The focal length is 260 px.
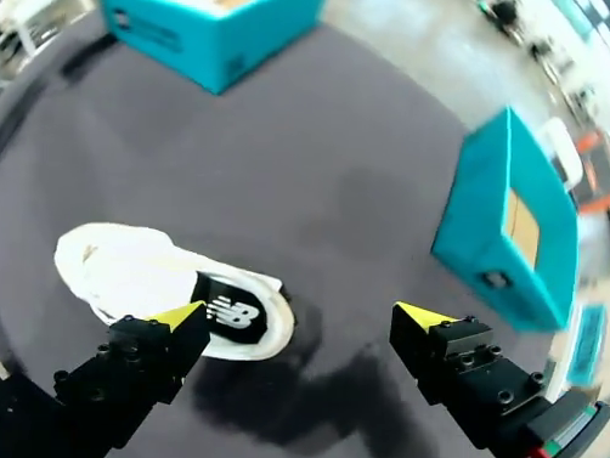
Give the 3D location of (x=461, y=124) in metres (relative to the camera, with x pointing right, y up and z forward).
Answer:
(0.358, 0.232, 0.469)

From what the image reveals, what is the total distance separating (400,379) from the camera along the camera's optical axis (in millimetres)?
318

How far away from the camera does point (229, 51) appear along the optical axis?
0.270m

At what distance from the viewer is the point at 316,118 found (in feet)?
1.204

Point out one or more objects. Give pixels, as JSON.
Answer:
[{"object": "shoe", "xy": [157, 275]}]

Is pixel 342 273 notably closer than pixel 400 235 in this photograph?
Yes

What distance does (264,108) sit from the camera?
1.142 feet

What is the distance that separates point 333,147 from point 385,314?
0.827ft

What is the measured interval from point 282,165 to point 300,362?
0.259 metres

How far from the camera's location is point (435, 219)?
0.388 meters

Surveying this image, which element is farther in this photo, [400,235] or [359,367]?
[400,235]

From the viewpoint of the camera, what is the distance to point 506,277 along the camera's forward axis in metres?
0.293

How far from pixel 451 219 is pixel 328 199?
0.677ft

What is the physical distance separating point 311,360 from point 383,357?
10.6 cm

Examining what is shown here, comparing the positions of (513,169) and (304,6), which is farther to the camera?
(513,169)

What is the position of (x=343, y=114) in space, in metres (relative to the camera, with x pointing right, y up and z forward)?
(0.063, 0.184, 0.382)

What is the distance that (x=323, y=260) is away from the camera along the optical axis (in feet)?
1.070

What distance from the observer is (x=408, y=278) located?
353 millimetres
